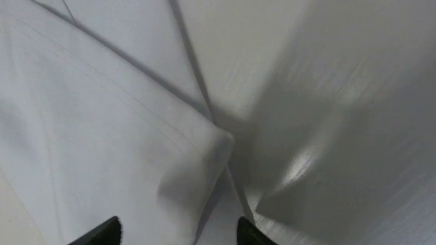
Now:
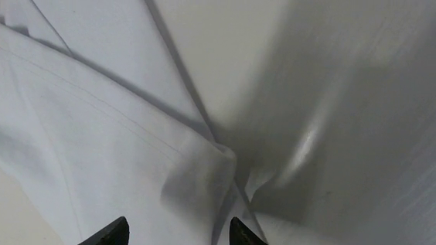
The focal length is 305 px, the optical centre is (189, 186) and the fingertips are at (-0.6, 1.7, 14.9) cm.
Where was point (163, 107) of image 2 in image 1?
[166, 84]
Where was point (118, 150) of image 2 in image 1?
[112, 126]
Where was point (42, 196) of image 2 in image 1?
[19, 170]
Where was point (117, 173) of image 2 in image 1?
[107, 151]
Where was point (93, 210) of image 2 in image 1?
[76, 189]
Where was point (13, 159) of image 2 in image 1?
out of view
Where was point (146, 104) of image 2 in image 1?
[148, 80]
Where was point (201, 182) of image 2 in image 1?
[197, 162]
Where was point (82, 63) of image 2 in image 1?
[85, 33]
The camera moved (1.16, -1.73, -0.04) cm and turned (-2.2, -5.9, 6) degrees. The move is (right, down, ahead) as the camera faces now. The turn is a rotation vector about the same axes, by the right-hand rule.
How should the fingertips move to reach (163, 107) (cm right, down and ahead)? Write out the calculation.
Same point in image 1: (166, 84)
Lens distortion: small
Without the rotation = (166, 84) rotated by (2.2, 5.9, -6) degrees = (186, 73)
Disparity in y = 73 - 107 = -34 px
Pixels from centre = 73 - 186 = -113 px
Depth = (focal length * move down - pixels from centre * move ahead) / disparity = (305 * (-1.73) - (-113) * (-0.04)) / (-34) = (-527.65 - 4.52) / (-34) = -532.17 / (-34) = 15.7 cm
Right of the camera = (x - centre x) * depth / focal length = (163 - 189) * 15.7 / 305 = -1.3 cm
Down from the camera = (y - centre y) * depth / focal length = (107 - 186) * 15.7 / 305 = -4.1 cm
Offset = (right, down, depth) - fingertips = (-1.3, -4.1, 15.7) - (-0.6, 1.7, 14.9) = (-0.7, -5.8, 0.8) cm
Between the fingers? no
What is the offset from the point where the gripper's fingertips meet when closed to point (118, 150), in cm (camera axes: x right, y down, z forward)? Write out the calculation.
Same point in image 1: (112, 126)
Lens distortion: small
Without the rotation = (112, 126) rotated by (2.2, 5.9, -6) degrees = (138, 122)
Disparity in y = 122 - 150 = -28 px
Pixels from centre = 122 - 186 = -64 px
Depth = (focal length * move down - pixels from centre * move ahead) / disparity = (305 * (-1.73) - (-64) * (-0.04)) / (-28) = (-527.65 - 2.56) / (-28) = -530.21 / (-28) = 18.9 cm
Right of the camera = (x - centre x) * depth / focal length = (118 - 189) * 18.9 / 305 = -4.4 cm
Down from the camera = (y - centre y) * depth / focal length = (150 - 186) * 18.9 / 305 = -2.2 cm
Offset = (right, down, depth) - fingertips = (-4.4, -2.2, 18.9) - (-0.6, 1.7, 14.9) = (-3.8, -3.9, 4.0) cm
Between the fingers? no
